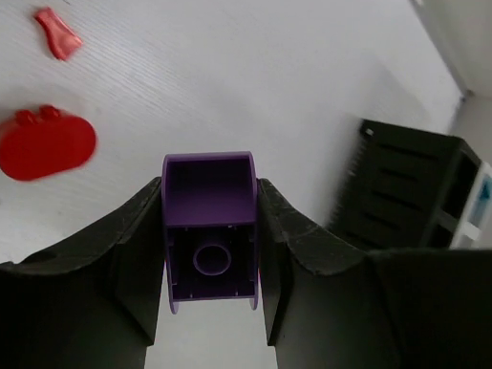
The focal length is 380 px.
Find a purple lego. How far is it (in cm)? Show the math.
Position in the image: (210, 236)
Endpoints: (207, 154), (213, 298)
Size in pixels = sqrt((213 - 207)**2 + (298 - 154)**2) = 144 px
Actual size ~ 5.1 cm
Depth = focal length * actual size / size in pixels = 380 * 5.1 / 144 = 13.5 cm
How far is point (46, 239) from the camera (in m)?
0.288
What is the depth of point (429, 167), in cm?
44.2
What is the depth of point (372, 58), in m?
0.509
